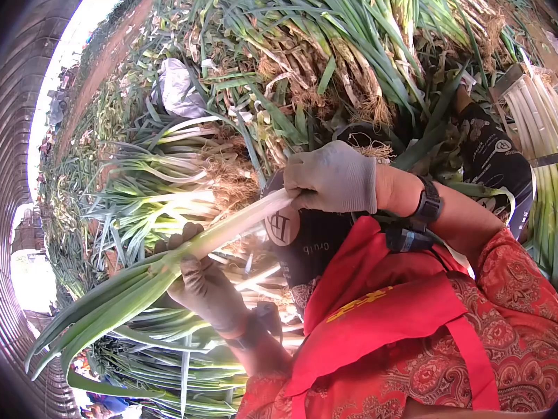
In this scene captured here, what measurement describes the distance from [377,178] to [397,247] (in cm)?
9.2

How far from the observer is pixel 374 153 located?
13.86 inches

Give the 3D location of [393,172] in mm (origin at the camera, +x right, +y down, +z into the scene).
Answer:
(132, -43, 220)

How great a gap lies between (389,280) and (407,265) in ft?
0.143

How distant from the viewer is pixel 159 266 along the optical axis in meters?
0.222

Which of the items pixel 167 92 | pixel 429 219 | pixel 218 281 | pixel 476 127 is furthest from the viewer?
pixel 167 92

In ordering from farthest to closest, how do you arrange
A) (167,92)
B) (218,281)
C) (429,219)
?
(167,92) → (218,281) → (429,219)

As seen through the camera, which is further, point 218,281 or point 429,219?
point 218,281

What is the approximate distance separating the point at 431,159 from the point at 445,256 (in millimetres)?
284

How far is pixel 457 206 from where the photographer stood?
0.203 metres

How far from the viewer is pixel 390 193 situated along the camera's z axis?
8.51 inches

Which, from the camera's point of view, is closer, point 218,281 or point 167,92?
point 218,281

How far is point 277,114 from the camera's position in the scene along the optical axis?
0.629 metres

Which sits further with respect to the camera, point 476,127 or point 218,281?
point 476,127

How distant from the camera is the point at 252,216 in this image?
277 mm

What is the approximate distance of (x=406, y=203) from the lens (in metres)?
0.214

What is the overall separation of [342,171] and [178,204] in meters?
0.680

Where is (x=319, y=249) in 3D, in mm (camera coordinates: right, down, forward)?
(65, 65, 338)

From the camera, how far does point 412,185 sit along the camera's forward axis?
0.212 metres

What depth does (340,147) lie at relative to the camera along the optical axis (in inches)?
9.49

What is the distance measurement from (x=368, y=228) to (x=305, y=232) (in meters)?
0.116

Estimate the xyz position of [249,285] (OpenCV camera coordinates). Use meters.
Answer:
(-0.111, 0.275, 0.747)

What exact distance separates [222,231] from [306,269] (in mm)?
162
